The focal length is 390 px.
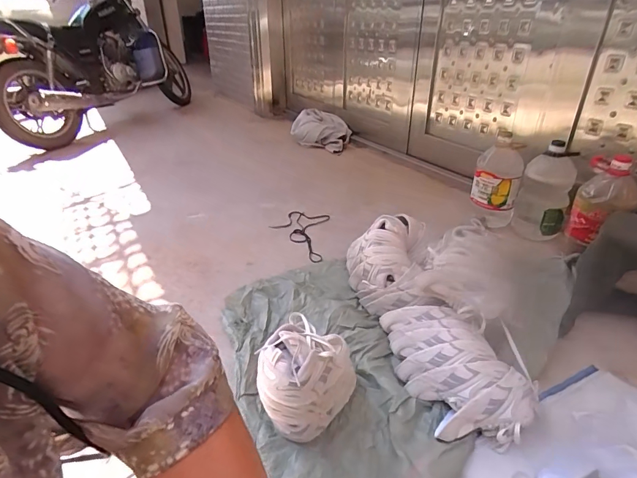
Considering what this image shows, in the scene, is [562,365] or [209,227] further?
[209,227]

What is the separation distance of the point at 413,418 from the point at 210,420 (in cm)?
65.7

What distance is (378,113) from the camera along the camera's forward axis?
2.306 metres

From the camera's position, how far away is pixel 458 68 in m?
1.787

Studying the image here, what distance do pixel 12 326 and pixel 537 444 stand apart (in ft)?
2.813

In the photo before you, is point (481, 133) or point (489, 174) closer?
point (489, 174)

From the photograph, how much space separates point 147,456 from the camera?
0.795ft

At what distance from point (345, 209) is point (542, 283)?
0.927m

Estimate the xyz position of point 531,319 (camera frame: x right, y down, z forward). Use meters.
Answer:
(0.583, 0.220, 1.071)

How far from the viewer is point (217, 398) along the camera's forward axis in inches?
10.55

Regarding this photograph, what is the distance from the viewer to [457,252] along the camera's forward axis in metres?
0.958

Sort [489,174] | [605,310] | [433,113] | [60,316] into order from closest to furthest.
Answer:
[60,316] → [605,310] → [489,174] → [433,113]

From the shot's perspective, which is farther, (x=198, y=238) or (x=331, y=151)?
(x=331, y=151)

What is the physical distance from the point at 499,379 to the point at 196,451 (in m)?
0.685

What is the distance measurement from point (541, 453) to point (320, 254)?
2.737ft

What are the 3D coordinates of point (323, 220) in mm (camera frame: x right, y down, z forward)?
(19, -73, 1592)

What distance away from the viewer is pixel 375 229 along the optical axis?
3.771ft

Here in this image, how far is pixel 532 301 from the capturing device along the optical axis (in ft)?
3.492

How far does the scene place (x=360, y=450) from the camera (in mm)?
782

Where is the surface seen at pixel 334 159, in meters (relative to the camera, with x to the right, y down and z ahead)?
(0.093, -0.471, 2.330)

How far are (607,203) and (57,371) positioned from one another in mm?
1352

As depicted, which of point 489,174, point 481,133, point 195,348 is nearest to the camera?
point 195,348

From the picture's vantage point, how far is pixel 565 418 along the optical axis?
0.737 metres
